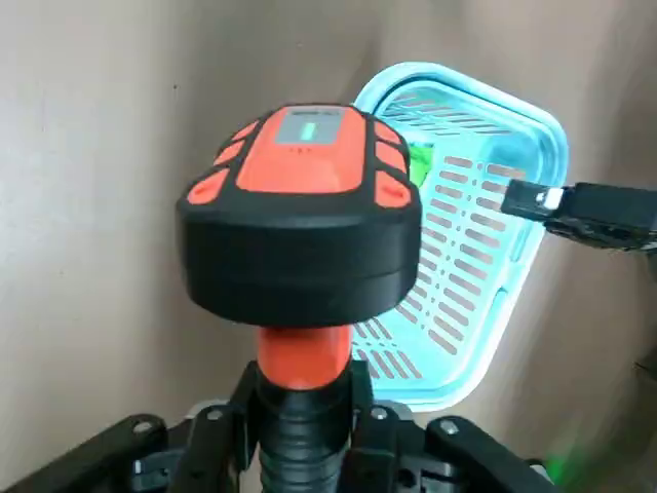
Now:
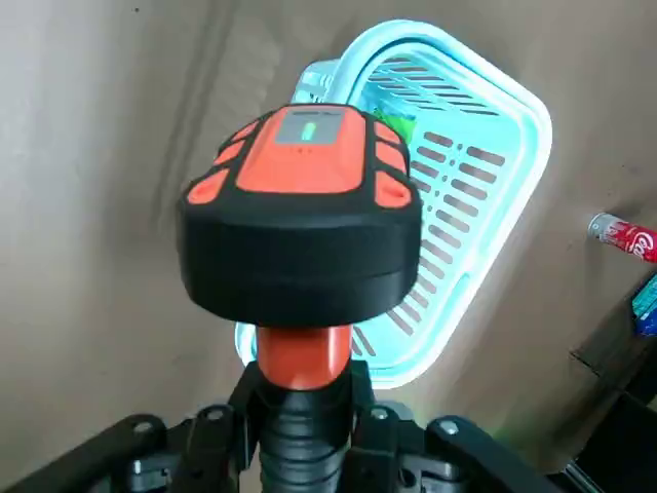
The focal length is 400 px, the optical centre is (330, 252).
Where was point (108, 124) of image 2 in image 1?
[155, 187]
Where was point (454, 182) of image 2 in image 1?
[478, 200]
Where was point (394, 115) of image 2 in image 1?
[413, 144]
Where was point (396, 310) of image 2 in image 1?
[436, 330]
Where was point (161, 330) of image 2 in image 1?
[214, 370]
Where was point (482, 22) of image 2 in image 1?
[487, 47]
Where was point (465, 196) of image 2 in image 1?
[491, 213]
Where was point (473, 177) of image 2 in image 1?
[497, 193]
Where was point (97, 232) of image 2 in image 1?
[151, 284]
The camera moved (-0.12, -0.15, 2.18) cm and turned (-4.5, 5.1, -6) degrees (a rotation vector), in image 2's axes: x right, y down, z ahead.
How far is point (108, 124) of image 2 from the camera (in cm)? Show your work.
Same point in image 1: (155, 187)
Lens distortion: small
Without the rotation = (155, 187) rotated by (4.5, -5.1, 6) degrees = (117, 129)
Disparity in x = 117 - 108 = 9 px, too small to triangulate
Depth by eye ≈ 37.7 cm
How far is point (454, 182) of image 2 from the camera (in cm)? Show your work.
Same point in image 1: (478, 200)
Lens distortion: small
Without the rotation = (478, 200) rotated by (4.5, -5.1, 6) degrees = (446, 183)
Disparity in x = 446 - 454 = -8 px, too small to triangulate
Depth by eye ≈ 43.9 cm
